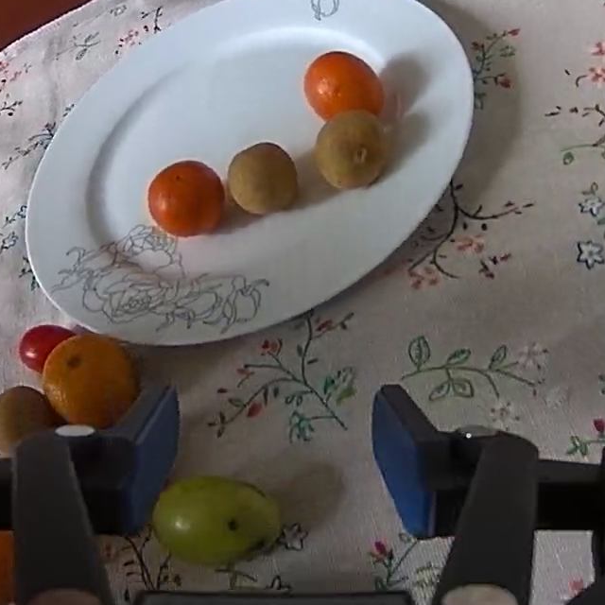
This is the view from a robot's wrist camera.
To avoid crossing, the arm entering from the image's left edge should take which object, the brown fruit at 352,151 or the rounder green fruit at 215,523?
The rounder green fruit.

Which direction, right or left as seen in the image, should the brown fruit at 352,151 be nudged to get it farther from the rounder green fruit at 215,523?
Right.

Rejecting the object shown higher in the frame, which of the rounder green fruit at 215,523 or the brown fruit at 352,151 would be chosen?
The rounder green fruit.

